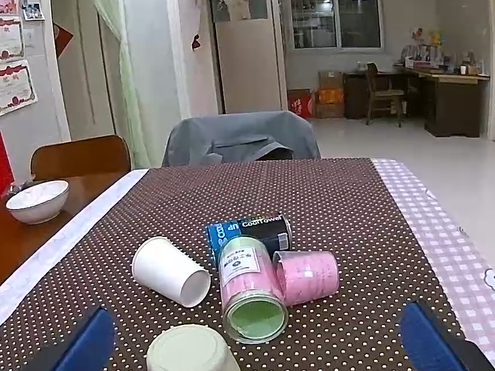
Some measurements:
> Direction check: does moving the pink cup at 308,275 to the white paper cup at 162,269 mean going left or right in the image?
left
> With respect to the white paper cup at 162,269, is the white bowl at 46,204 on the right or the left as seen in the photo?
left
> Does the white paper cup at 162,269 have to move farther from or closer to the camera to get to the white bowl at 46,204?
farther
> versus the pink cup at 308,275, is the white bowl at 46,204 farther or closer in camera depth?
farther
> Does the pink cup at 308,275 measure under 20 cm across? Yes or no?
yes
